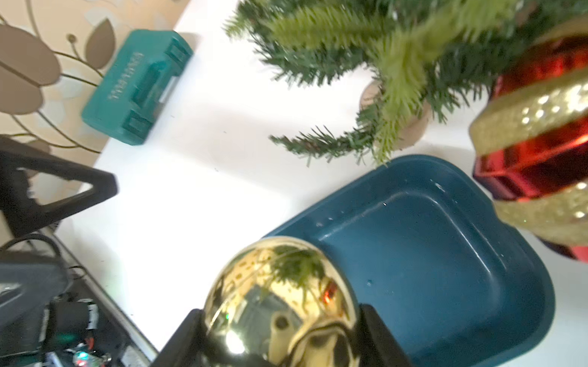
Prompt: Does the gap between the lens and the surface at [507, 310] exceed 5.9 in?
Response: Yes.

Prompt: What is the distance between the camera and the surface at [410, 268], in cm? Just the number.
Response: 28.7

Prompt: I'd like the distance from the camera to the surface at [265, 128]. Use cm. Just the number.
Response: 41.7

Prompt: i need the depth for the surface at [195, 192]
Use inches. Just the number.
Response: 16.5

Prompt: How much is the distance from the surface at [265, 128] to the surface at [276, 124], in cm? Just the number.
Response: 2.1

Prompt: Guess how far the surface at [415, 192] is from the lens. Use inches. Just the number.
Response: 12.1

